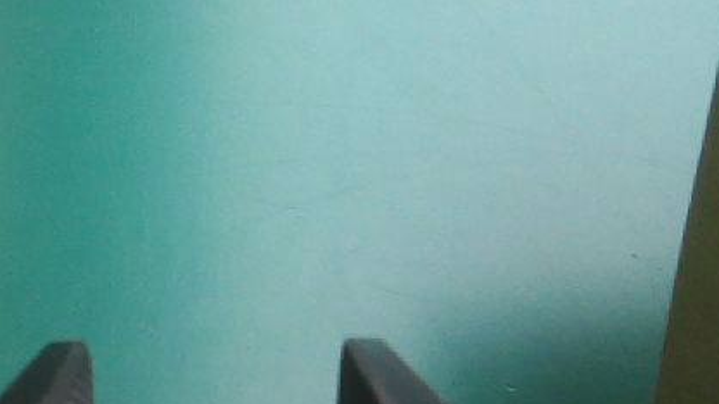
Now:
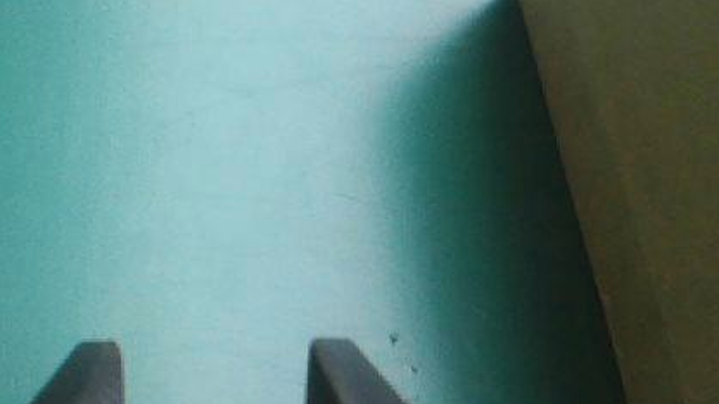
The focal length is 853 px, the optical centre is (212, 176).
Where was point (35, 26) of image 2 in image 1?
[111, 165]
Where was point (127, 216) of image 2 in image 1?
[192, 316]
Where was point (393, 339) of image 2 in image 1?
out of view
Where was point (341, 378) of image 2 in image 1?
on the gripper
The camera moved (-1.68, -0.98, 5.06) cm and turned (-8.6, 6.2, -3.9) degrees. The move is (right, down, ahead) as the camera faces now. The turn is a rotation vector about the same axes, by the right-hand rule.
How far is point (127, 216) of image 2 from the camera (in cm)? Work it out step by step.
Match in image 1: (192, 316)
Lens distortion: small
Corrected for the turn = (192, 316) rotated by (8.6, -6.2, 3.9) degrees = (95, 183)
Parallax in y = 183 - 216 = -33 px
Pixels from centre = 183 - 176 = 7 px
Depth = (focal length · move down - pixels from centre · move ahead) / parallax = (853 · (-0.98) - 7 · 5.06) / (-33) = (-835.94 - 35.42) / (-33) = -871.36 / (-33) = 26.4 cm
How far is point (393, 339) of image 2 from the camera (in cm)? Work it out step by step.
Match in image 1: out of view, so can't triangulate
Estimated depth ≈ 26.0 cm
